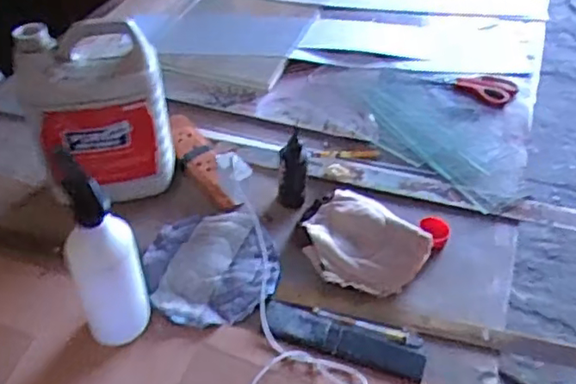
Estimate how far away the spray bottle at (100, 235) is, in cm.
62.6
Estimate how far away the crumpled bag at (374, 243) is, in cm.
76.1
